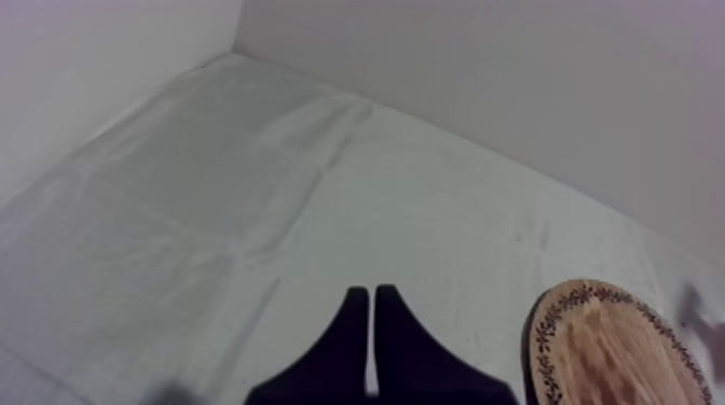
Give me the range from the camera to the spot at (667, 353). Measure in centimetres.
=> It's 35.6 cm away.
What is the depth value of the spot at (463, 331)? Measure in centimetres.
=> It's about 34.4 cm away.
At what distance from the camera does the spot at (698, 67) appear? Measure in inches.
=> I'd say 16.9 in.
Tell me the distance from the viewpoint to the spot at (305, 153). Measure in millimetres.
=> About 480 mm from the camera.
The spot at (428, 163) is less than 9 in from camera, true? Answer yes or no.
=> No
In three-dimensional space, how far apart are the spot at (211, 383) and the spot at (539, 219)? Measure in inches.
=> roughly 17.0 in
